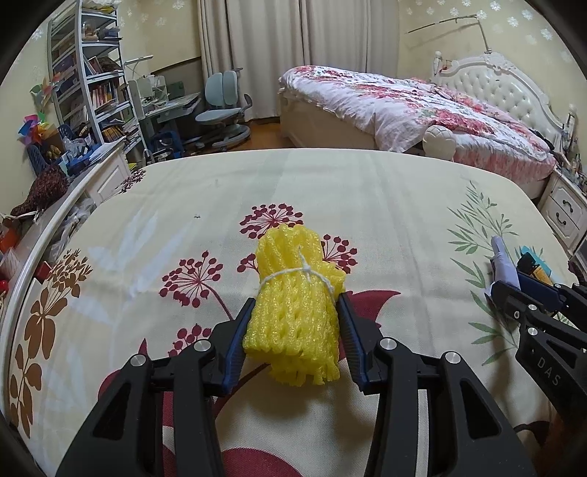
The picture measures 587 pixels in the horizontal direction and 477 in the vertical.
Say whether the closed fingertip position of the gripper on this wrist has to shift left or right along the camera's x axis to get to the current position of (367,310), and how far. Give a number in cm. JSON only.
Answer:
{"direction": "right", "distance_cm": 4.6}

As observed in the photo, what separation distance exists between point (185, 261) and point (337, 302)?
0.438ft

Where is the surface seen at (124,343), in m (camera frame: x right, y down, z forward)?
(-0.125, 0.071, 0.119)

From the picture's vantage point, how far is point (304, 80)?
1.173m

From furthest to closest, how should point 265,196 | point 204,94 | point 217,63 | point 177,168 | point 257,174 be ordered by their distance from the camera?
point 204,94 > point 217,63 > point 177,168 > point 257,174 > point 265,196

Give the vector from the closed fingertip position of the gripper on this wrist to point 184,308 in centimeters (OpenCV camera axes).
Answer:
(-7.8, 0.9, 1.1)

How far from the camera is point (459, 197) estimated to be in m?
0.217

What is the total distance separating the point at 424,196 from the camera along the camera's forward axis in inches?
8.59

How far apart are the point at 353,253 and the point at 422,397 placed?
11.5 centimetres

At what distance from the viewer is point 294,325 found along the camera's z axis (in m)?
0.082

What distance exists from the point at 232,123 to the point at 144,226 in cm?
235.9

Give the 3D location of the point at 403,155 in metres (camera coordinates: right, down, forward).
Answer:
(0.164, -0.137, 0.293)

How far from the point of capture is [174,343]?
12.3 cm

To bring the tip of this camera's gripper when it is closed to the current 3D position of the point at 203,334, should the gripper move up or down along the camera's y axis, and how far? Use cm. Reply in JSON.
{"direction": "down", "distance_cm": 2.1}

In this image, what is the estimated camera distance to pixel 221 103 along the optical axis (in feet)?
6.152

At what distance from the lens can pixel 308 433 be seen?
86 millimetres

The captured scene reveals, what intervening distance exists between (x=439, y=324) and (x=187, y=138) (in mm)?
2825

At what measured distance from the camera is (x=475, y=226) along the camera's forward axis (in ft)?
0.596

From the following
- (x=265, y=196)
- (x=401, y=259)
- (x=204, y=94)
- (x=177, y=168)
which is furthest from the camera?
(x=204, y=94)

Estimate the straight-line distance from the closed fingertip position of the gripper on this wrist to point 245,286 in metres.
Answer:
0.042

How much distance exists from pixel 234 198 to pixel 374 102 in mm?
663

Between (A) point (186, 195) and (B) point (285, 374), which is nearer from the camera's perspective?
(B) point (285, 374)

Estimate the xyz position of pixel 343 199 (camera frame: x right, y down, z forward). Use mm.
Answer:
(48, -48, 219)

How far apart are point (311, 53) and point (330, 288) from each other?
2.902m

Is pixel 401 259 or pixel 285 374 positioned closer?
pixel 285 374

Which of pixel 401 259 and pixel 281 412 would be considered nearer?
pixel 281 412

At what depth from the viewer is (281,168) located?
0.888 feet
